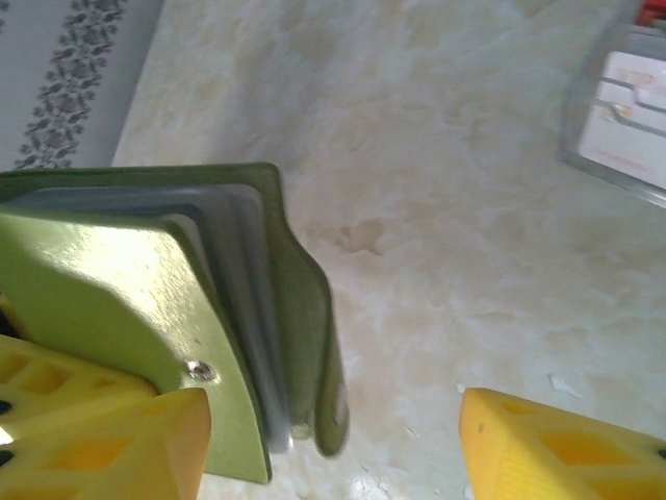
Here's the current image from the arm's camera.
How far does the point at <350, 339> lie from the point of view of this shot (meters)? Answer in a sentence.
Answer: The point at <350, 339> sits 0.295 metres from the camera.
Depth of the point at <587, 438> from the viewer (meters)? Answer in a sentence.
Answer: Looking through the camera, the point at <587, 438> is about 0.070 metres away.
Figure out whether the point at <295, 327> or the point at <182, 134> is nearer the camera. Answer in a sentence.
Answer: Comparing how far the point at <182, 134> and the point at <295, 327> are from the camera, the nearer is the point at <295, 327>.
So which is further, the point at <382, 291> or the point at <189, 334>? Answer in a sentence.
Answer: Of the point at <382, 291> and the point at <189, 334>, the camera is farther from the point at <382, 291>.
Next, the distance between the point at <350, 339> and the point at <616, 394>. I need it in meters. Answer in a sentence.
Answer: A string stretched from the point at <350, 339> to the point at <616, 394> would measure 0.159 metres.
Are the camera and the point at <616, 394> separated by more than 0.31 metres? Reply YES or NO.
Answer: NO
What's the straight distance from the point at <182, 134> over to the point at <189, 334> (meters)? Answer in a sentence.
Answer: The segment joining the point at <182, 134> and the point at <189, 334> has a length of 0.480 metres.
